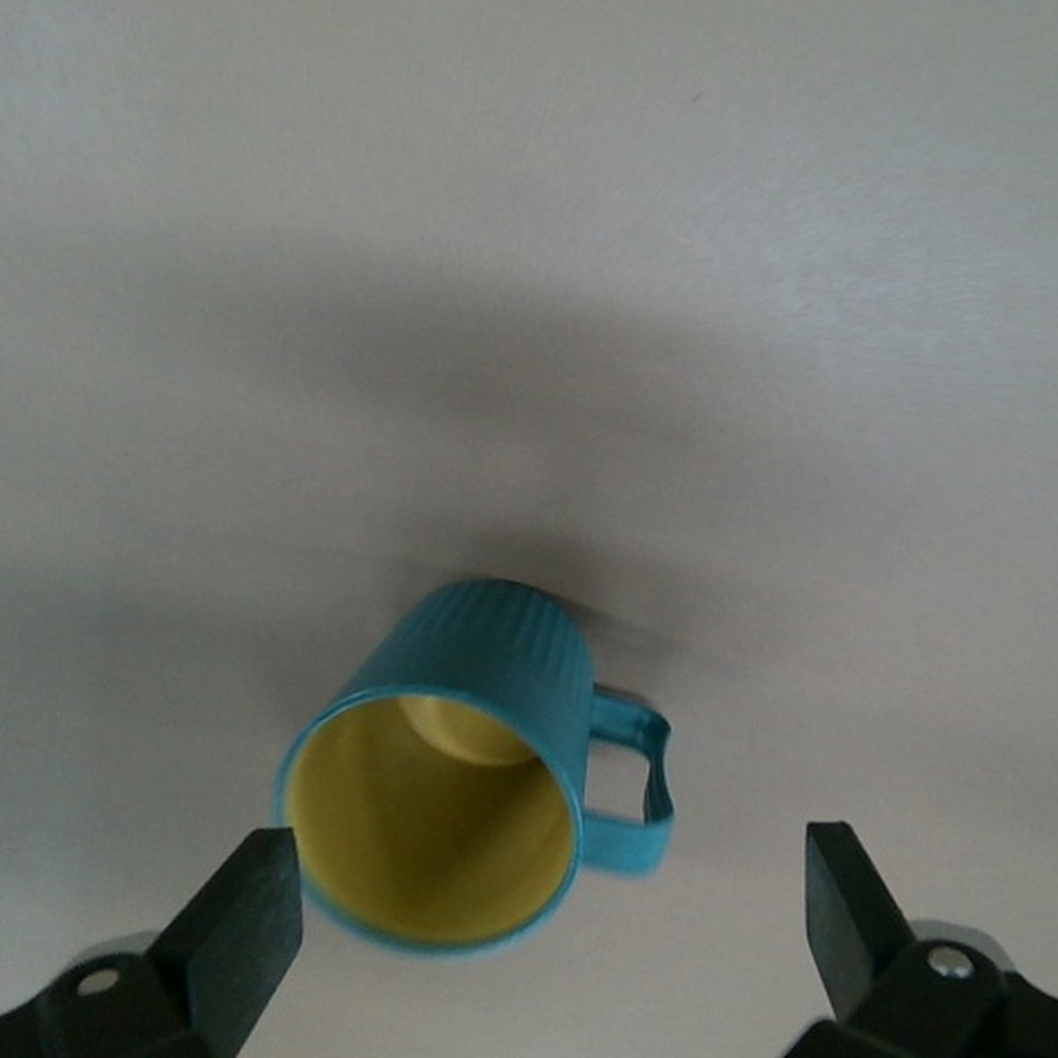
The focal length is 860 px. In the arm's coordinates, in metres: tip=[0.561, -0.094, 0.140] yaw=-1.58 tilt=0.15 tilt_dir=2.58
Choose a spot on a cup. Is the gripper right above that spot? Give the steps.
Cup: at (478, 759)
Spot straight below the gripper: (607, 597)
Gap right in the image ≈ -0.049 m
Gap up in the image ≈ -0.064 m
Image right, in the arm's axes = (cos(yaw), sin(yaw)) = (cos(-1.58), sin(-1.58)) = (-0.009, -1.000)
Image up, in the arm's axes = (-sin(yaw), cos(yaw)) = (1.000, -0.009)
Move = gap right × image right + gap up × image up = -0.049 × (-0.009, -1.000) + (-0.064) × (1.000, -0.009) = (-0.064, 0.050) m
Target = tip + move = (0.561, -0.094) + (-0.064, 0.050) = (0.497, -0.044) m
Distance to move = √((-0.064)² + 0.050²) = 0.081 m
Lined up (within 0.02 m)? 0.081 ≥ 0.02, so no
